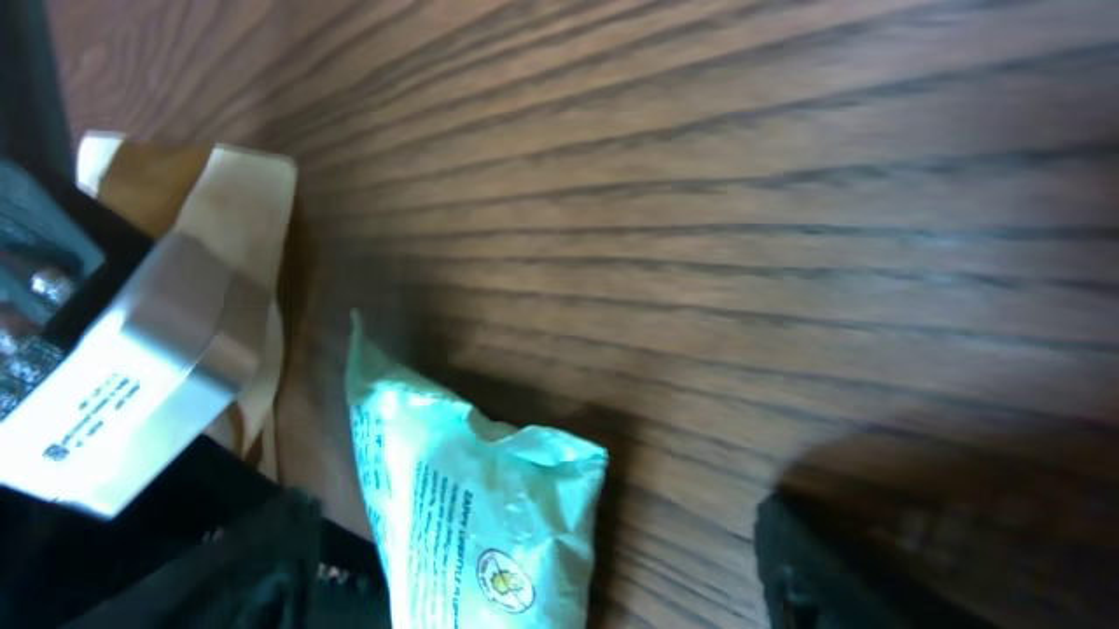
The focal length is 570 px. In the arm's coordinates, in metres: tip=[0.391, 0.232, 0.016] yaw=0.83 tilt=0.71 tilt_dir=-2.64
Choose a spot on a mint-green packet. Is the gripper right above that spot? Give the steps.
Mint-green packet: at (479, 488)
Going straight down, the gripper lands at: (566, 510)
Error right in the picture ≈ -0.018 m
Error up in the picture ≈ 0.000 m
Picture right, in the arm's axes = (cos(yaw), sin(yaw)) = (cos(0.83), sin(0.83)) = (0.675, 0.738)
Picture up, in the arm's axes = (-sin(yaw), cos(yaw)) = (-0.738, 0.675)
Move = error right · picture right + error up · picture up = -0.018 · (0.675, 0.738) + 0.000 · (-0.738, 0.675) = (-0.012, -0.013) m
Goal = tip + move = (0.391, 0.232) + (-0.012, -0.013) = (0.379, 0.219) m
Length of the move = √((-0.012)² + (-0.013)²) = 0.018 m
Lined up (within 0.02 m)? 0.018 < 0.02, so yes
